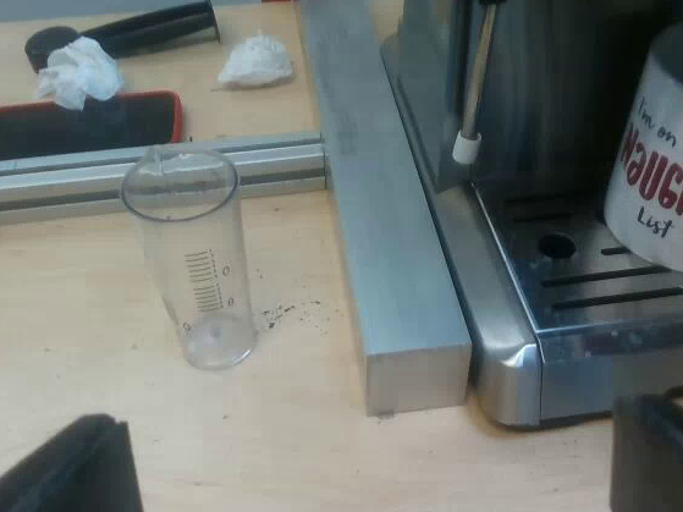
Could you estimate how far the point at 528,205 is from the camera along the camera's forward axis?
40.0 centimetres

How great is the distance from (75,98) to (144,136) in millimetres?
59

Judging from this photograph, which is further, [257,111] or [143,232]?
[257,111]

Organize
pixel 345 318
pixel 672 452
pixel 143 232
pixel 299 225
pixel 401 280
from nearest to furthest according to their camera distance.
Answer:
pixel 672 452
pixel 143 232
pixel 401 280
pixel 345 318
pixel 299 225

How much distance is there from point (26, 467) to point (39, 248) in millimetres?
399

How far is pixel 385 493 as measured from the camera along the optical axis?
0.34 m

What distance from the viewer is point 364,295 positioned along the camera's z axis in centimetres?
36.8

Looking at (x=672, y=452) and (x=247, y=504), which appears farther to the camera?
(x=247, y=504)

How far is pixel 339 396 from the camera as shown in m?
0.38

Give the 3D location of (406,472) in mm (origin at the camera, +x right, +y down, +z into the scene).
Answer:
(31, 103, 349)

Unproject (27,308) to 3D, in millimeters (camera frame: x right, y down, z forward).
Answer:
(-181, 31, 431)

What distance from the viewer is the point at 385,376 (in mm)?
353

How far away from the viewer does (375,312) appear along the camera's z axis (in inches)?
14.16

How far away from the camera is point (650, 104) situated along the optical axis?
332mm

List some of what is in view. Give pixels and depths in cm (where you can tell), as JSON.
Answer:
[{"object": "wooden table", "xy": [59, 342], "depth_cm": 41.3}, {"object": "measuring glass", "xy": [189, 263]}, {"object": "mug", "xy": [676, 183], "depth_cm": 33.4}, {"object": "steam wand", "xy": [472, 86], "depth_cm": 36.8}, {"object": "espresso machine", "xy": [523, 122], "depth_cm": 39.3}, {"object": "metal bar", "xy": [376, 220], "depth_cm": 40.7}]

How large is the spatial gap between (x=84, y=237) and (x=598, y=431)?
0.32 metres

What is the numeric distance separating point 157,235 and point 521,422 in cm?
19.0

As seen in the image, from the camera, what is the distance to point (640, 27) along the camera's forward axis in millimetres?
360
